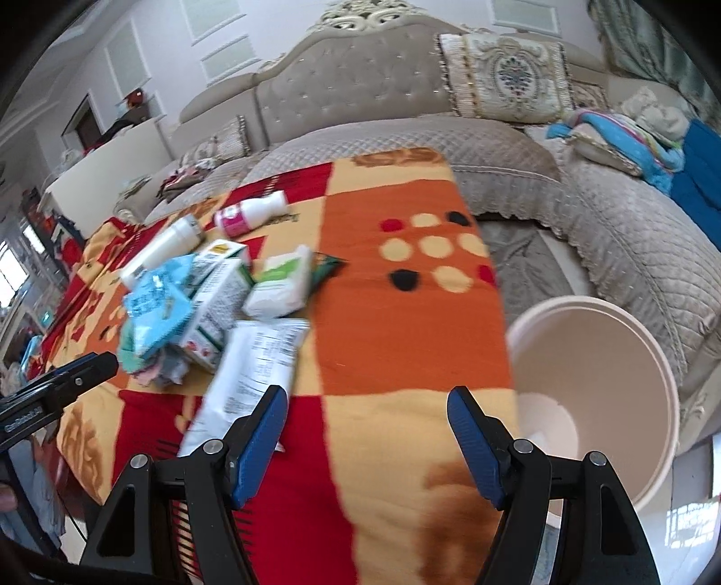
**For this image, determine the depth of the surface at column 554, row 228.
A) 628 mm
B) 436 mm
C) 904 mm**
C)

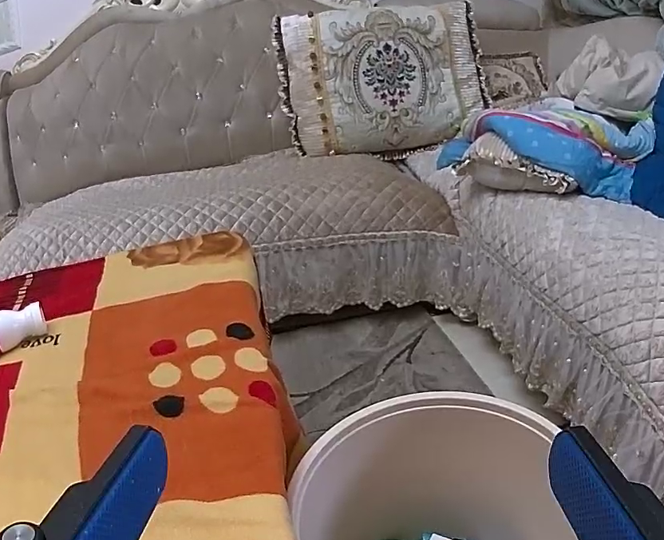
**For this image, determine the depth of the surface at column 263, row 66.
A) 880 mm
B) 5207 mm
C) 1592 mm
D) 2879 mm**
C)

